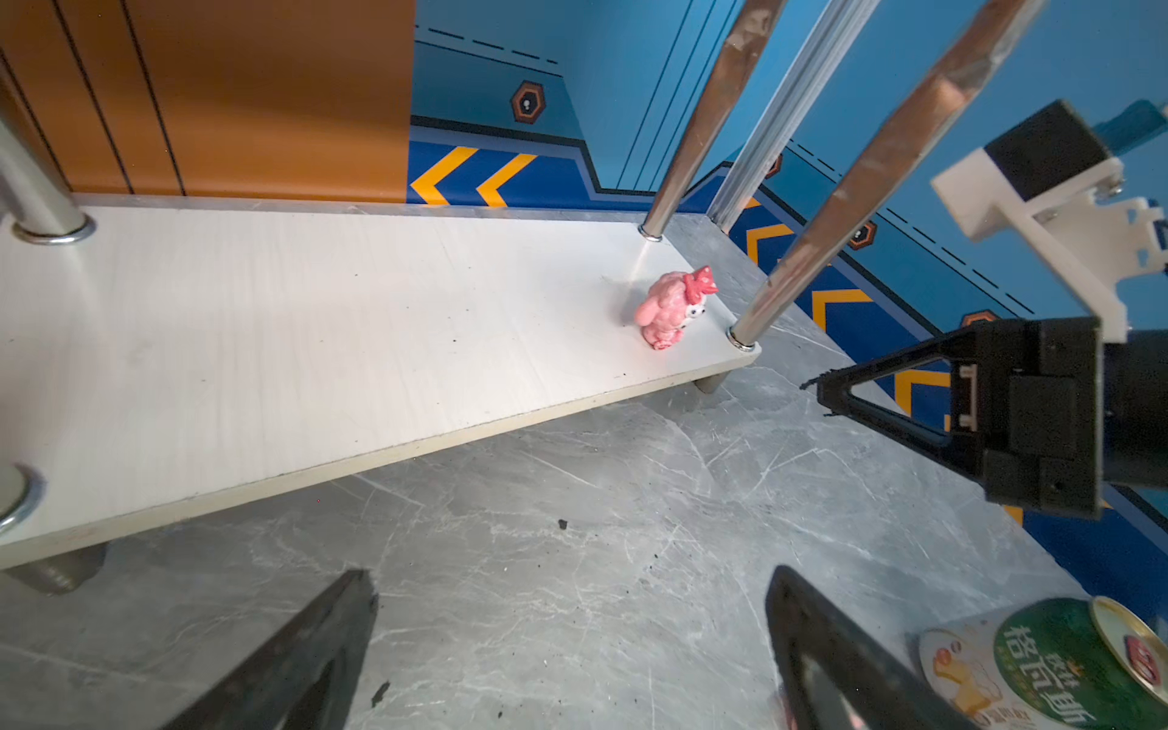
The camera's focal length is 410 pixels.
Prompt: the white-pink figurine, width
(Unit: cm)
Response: 4.0 cm.

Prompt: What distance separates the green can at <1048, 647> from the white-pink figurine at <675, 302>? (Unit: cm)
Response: 29.6 cm.

